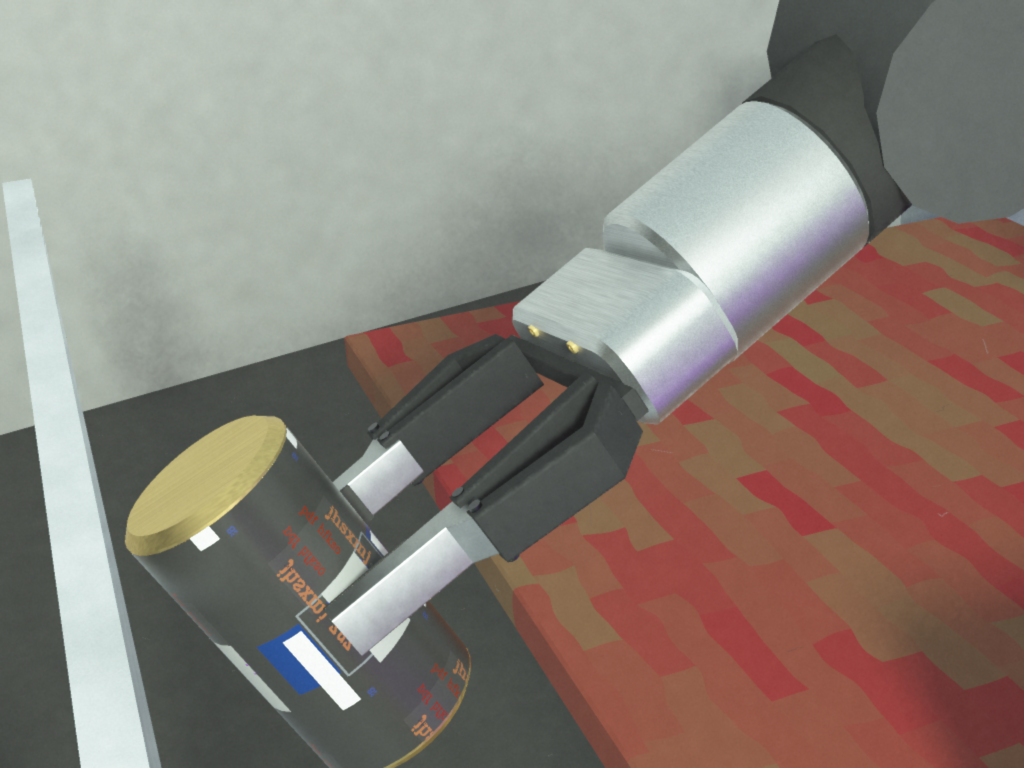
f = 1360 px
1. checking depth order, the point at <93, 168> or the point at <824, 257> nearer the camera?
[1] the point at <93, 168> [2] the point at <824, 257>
[2]
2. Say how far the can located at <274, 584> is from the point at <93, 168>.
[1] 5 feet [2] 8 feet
[2]
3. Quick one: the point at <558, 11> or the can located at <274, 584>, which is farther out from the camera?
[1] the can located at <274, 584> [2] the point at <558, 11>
[2]
